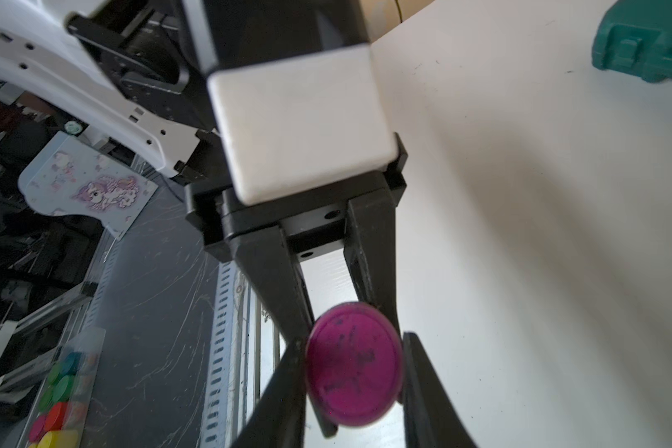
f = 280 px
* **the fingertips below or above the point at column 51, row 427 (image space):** above
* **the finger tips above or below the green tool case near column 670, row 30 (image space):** below
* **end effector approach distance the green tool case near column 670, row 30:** 217 millimetres
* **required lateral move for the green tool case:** right
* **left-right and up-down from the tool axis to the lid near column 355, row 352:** 1 millimetre right and 6 millimetres up
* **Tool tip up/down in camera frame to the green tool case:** up
